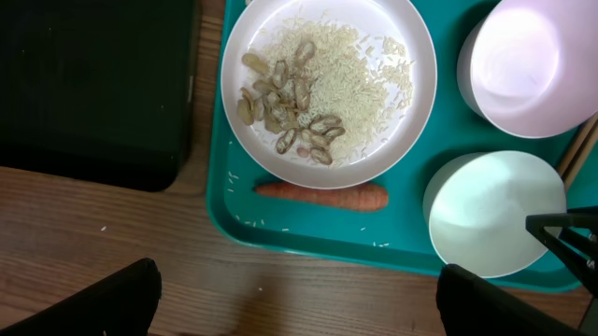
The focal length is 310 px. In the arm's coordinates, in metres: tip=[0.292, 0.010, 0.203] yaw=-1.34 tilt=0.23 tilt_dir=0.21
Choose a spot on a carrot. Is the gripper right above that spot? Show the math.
Carrot: pixel (364, 197)
Where the gripper would land: (298, 156)
Error right in the picture ≈ 0.062 m
Error up in the picture ≈ -0.034 m
Picture right, in the arm's axes = (cos(yaw), sin(yaw)) = (cos(-1.34), sin(-1.34)) = (0.229, -0.973)
Picture up, in the arm's axes = (-sin(yaw), cos(yaw)) = (0.973, 0.229)
Move = error right · picture right + error up · picture up = 0.062 · (0.229, -0.973) + (-0.034) · (0.973, 0.229) = (-0.019, -0.068) m
New position = tip + move = (0.292, 0.010) + (-0.019, -0.068) = (0.273, -0.058) m
Length of the move = √((-0.019)² + (-0.068)²) = 0.071 m
Lined up (within 0.02 m)? 0.071 ≥ 0.02, so no
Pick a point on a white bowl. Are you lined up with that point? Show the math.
White bowl: pixel (497, 187)
Where the gripper would land: (298, 156)
Error right in the picture ≈ 0.201 m
Error up in the picture ≈ -0.030 m
Picture right, in the arm's axes = (cos(yaw), sin(yaw)) = (cos(-1.34), sin(-1.34)) = (0.229, -0.973)
Picture up, in the arm's axes = (-sin(yaw), cos(yaw)) = (0.973, 0.229)
Move = error right · picture right + error up · picture up = 0.201 · (0.229, -0.973) + (-0.030) · (0.973, 0.229) = (0.017, -0.202) m
New position = tip + move = (0.292, 0.010) + (0.017, -0.202) = (0.309, -0.192) m
Length of the move = √(0.017² + (-0.202)²) = 0.203 m
Lined up (within 0.02 m)? 0.203 ≥ 0.02, so no
